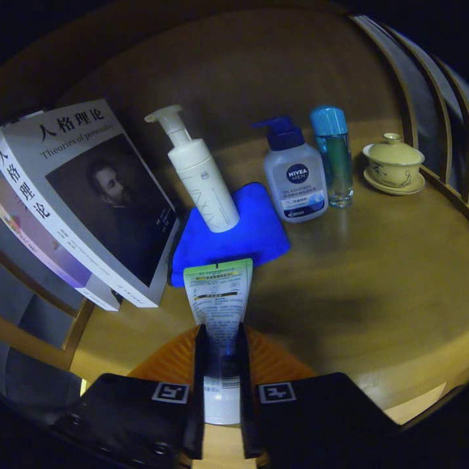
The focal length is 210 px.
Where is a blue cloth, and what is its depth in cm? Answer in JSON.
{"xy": [254, 234], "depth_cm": 22.0}
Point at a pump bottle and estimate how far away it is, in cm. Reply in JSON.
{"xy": [198, 172], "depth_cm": 20.6}
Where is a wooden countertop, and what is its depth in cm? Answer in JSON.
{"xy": [390, 281], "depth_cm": 14.5}
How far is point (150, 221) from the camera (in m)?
0.25
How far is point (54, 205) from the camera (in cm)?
12.6
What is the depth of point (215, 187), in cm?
22.2
